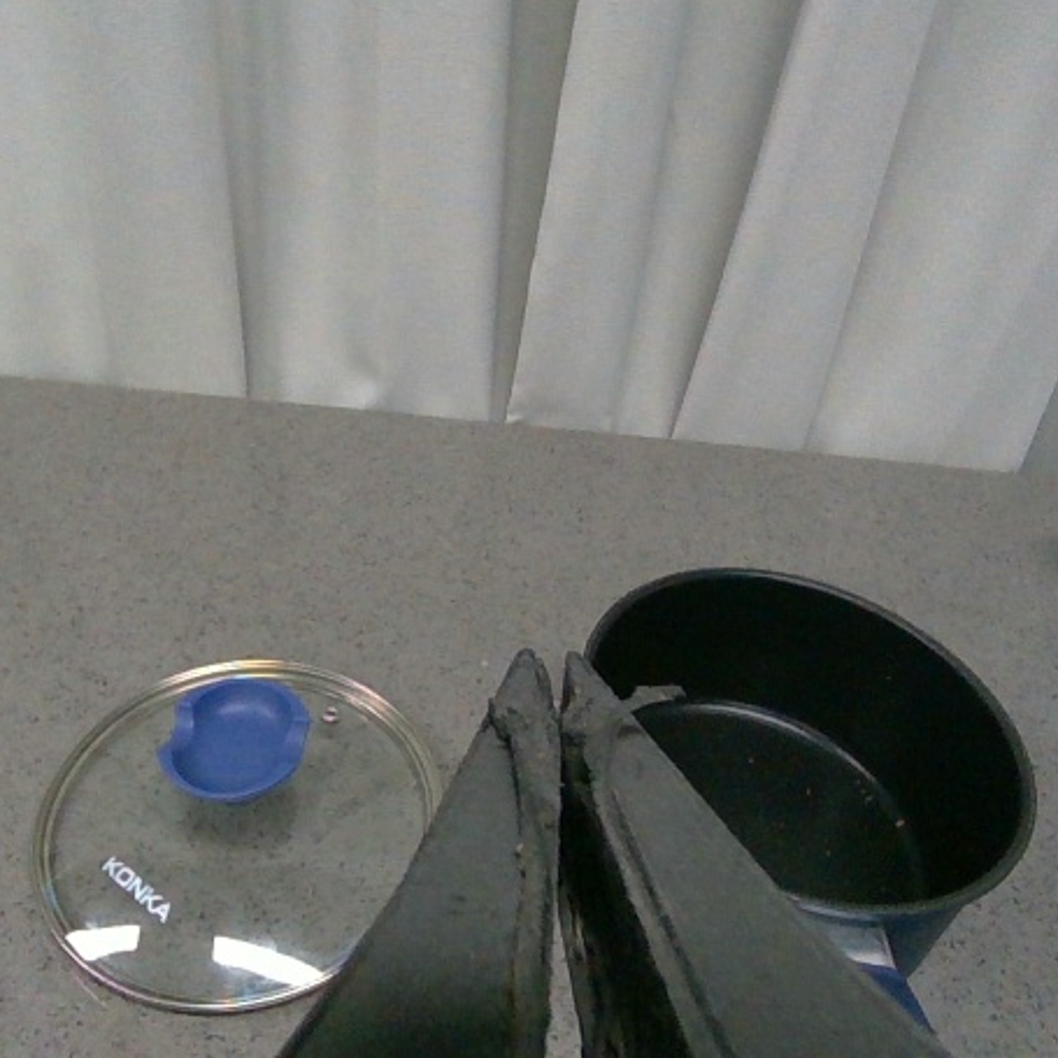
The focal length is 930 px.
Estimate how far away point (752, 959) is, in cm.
6.1
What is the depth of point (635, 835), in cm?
7.1
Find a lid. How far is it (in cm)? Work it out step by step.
Location: (231, 826)
Edges: (113, 988), (338, 674)
Size in pixels = √((338 - 113)² + (988 - 674)²) = 386 px
Real size ≈ 17.0 cm
Distance = focal length · real size / size in pixels = 930 · 17.0 / 386 = 41.0 cm
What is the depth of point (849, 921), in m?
0.286
